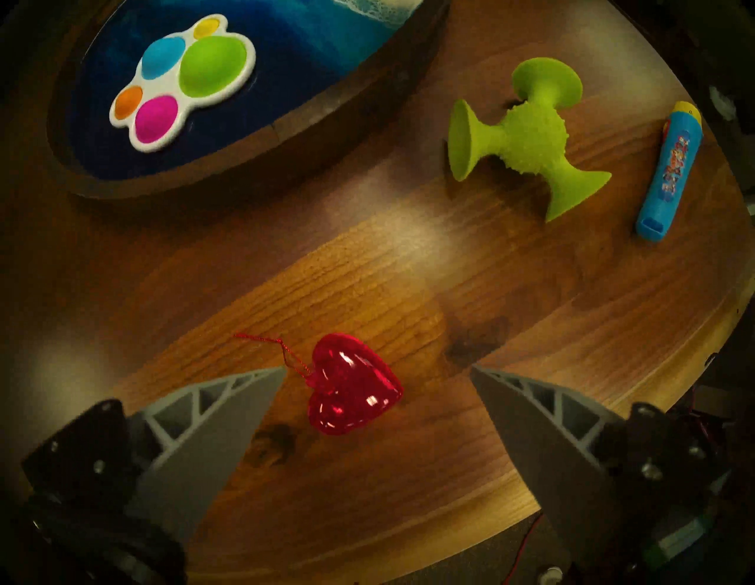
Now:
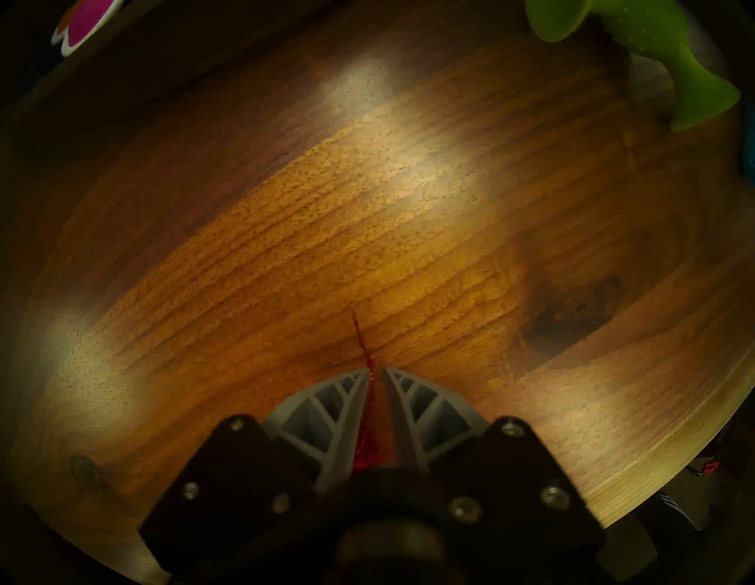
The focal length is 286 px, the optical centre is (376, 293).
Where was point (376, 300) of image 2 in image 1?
[357, 332]
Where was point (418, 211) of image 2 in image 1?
[380, 282]
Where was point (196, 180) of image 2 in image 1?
[252, 260]
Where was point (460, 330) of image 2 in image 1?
[406, 350]
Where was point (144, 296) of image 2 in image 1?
[211, 328]
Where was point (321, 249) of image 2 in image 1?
[325, 302]
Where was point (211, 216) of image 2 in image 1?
[260, 281]
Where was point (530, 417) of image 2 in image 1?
[453, 408]
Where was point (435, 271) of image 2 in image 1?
[390, 315]
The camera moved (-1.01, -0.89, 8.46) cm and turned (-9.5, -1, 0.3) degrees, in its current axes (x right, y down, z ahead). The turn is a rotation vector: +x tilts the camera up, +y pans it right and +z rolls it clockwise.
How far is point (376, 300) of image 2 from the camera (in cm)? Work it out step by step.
Same point in image 1: (357, 332)
Lens distortion: small
Corrected for the turn = (357, 332) rotated by (9.5, 1, -0.3) degrees = (362, 284)
Parallax in y = 284 - 300 = -16 px
Pixels from centre = 284 - 293 = -9 px
Depth = (focal length * move down - pixels from centre * move ahead) / parallax = (286 * (-0.89) - (-9) * 8.46) / (-16) = (-254.54 - (-76.14)) / (-16) = -178.4 / (-16) = 11.2 cm
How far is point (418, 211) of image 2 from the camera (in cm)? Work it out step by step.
Same point in image 1: (380, 282)
Lens distortion: small
Corrected for the turn = (380, 282) rotated by (9.5, 1, -0.3) degrees = (385, 234)
Parallax in x = 385 - 418 = -33 px
Pixels from centre = 385 - 376 = 9 px
Depth = (focal length * move right - pixels from centre * move ahead) / parallax = (286 * (-1.01) - 9 * 8.46) / (-33) = (-288.86 - 76.14) / (-33) = -365 / (-33) = 11.1 cm
